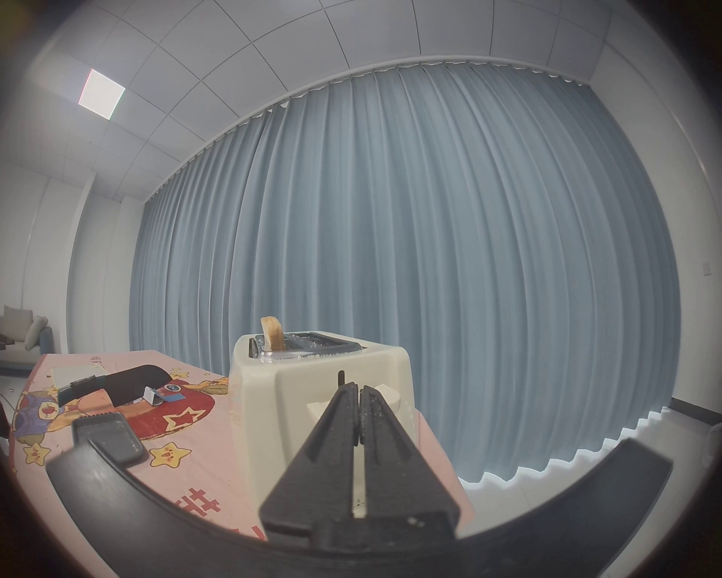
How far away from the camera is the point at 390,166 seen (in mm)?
915

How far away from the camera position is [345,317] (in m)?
0.906

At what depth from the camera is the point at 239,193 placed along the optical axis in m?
1.223

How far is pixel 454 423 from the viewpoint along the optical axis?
748 millimetres

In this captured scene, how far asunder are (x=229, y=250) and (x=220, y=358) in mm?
749

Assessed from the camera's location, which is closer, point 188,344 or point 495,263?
point 495,263

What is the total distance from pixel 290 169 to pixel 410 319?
118.9 centimetres

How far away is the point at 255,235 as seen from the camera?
3.876 ft

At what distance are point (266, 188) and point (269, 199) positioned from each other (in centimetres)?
9.0

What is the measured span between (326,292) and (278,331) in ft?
2.624

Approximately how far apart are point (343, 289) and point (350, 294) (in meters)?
0.045

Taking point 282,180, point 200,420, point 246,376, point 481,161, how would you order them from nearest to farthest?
point 246,376
point 200,420
point 481,161
point 282,180

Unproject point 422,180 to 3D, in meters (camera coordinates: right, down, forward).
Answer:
(0.311, -0.545, 0.884)

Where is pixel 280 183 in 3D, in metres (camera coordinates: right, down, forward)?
(-0.544, -0.713, 1.170)

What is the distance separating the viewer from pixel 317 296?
0.949 metres

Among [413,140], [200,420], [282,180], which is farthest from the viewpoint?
[282,180]

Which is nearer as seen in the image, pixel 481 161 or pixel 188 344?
pixel 481 161

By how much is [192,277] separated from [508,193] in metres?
2.239

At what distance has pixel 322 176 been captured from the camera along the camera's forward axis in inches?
40.71

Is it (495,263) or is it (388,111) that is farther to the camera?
(388,111)

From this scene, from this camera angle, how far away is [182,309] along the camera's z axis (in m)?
1.357

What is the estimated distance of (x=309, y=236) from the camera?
3.368ft

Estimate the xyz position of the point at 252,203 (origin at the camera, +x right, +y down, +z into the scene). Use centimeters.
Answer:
(-75.0, -58.9, 118.0)
